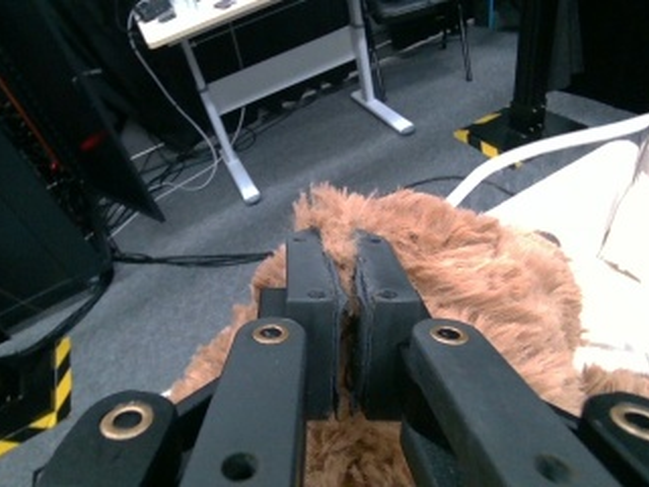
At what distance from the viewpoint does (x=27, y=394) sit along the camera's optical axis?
4.357 feet

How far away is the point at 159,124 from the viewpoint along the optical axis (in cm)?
210.3

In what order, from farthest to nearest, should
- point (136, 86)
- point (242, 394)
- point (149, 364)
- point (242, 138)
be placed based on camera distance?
point (242, 138) → point (136, 86) → point (149, 364) → point (242, 394)

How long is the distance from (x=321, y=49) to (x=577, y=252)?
5.853 feet

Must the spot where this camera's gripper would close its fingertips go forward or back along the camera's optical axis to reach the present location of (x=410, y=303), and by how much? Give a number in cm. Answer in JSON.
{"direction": "back", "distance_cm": 3.4}

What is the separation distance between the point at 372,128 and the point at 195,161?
35.49 inches

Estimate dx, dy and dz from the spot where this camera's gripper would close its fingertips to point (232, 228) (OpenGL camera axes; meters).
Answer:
(-0.378, 0.069, -1.658)

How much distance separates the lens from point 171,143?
2.196 meters

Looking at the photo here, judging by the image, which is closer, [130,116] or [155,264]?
[155,264]

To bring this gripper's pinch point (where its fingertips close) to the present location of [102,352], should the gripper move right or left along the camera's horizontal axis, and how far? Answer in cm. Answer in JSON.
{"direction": "left", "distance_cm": 74.8}

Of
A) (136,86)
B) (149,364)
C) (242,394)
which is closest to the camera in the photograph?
(242,394)

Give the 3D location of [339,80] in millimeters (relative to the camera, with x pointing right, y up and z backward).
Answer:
(82, 911, -2466)

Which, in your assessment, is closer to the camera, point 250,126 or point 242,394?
point 242,394

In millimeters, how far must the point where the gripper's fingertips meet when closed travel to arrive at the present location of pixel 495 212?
576

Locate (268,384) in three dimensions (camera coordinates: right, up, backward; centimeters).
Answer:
(-0.8, -1.9, -6.0)

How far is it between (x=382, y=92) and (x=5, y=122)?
1712mm

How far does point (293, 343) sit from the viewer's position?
0.226 ft

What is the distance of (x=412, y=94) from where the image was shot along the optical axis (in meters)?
2.257

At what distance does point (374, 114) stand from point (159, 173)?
1.125m

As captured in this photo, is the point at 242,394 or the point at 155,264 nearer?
the point at 242,394

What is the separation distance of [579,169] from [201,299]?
1.212 metres

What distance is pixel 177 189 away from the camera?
6.799ft

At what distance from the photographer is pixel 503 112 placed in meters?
1.922

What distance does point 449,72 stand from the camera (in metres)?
2.335

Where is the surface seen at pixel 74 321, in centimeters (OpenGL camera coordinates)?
(-91.7, -28.6, -154.8)

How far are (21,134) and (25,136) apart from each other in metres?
0.024

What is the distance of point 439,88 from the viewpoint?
7.363 ft
